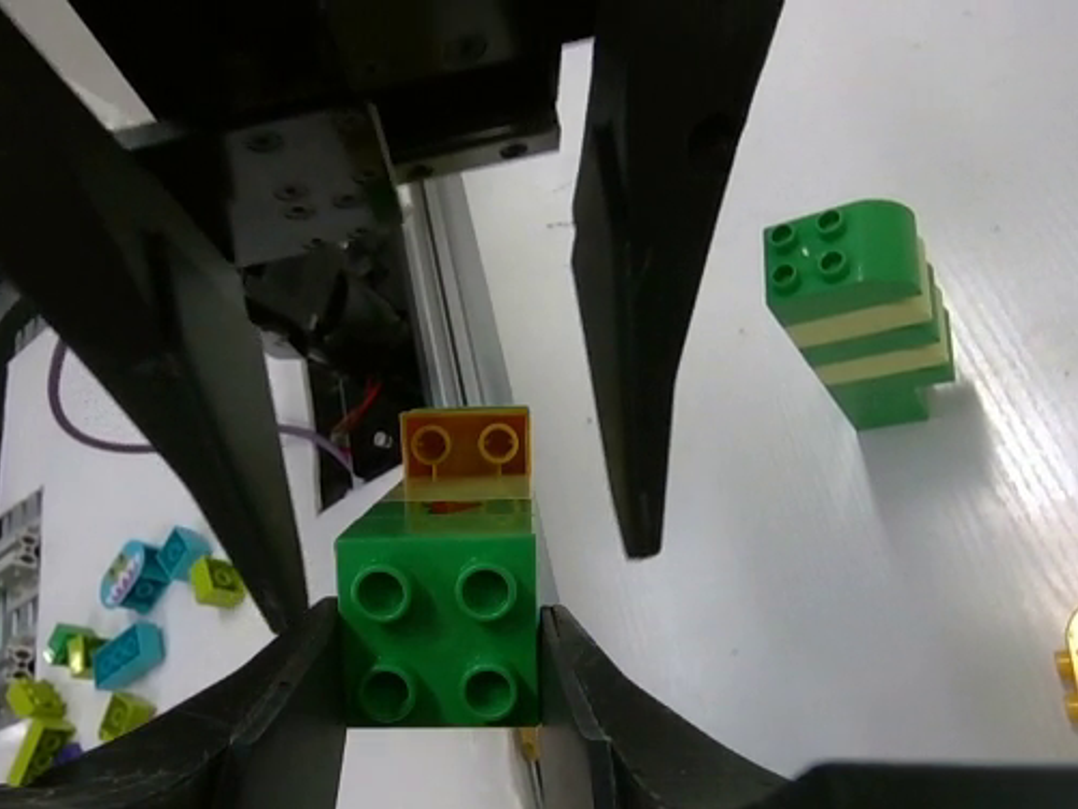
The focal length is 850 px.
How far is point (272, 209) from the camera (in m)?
0.161
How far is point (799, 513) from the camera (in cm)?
40.2
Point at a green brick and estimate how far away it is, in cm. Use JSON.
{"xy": [437, 575], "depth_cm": 13.0}
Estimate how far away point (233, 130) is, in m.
0.136
